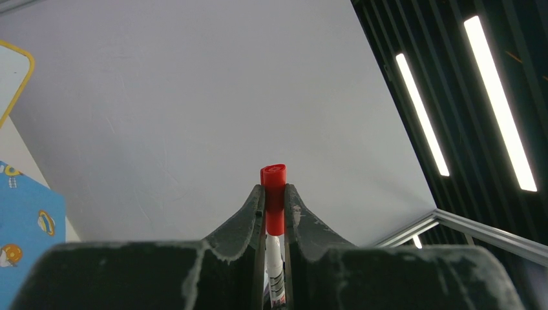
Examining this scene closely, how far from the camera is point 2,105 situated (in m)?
0.372

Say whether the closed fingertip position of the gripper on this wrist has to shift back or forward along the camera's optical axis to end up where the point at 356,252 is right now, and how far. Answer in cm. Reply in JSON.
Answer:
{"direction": "back", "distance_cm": 11.6}

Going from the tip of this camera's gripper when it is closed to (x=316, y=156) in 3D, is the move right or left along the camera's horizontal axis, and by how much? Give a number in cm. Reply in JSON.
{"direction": "right", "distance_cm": 11.3}

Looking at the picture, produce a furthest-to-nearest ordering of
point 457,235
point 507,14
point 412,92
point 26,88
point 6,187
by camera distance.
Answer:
point 457,235, point 412,92, point 507,14, point 26,88, point 6,187

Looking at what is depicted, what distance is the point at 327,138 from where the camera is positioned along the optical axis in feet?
2.709

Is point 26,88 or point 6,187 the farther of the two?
point 26,88

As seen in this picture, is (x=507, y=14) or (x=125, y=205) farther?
(x=507, y=14)

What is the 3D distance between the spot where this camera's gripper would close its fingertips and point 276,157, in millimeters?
657

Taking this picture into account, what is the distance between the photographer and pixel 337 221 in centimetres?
84.3

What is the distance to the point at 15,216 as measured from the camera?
52.2 centimetres

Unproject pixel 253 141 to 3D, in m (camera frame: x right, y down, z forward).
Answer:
(-0.071, -0.040, 0.795)

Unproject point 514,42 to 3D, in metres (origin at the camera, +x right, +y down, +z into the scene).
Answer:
(1.356, -0.650, 1.588)

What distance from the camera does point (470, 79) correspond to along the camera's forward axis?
1922mm

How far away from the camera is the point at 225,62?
0.774 metres

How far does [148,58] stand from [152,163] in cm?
28.3

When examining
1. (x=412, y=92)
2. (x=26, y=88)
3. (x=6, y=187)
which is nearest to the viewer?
(x=6, y=187)

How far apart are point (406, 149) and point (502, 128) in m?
1.402

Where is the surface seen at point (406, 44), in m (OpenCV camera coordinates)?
(1.082, -0.938, 2.339)

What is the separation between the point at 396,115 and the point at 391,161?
141 mm

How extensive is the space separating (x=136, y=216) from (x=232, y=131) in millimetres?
350

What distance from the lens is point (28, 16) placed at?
0.698m

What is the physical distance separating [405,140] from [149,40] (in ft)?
2.601

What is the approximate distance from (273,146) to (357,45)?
38.9 cm

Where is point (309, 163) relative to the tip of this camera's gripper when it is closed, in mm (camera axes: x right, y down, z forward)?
(94, 2, 672)

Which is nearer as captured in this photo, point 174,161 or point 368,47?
point 174,161

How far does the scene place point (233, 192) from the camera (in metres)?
0.794

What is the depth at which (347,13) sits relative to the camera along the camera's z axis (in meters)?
0.817
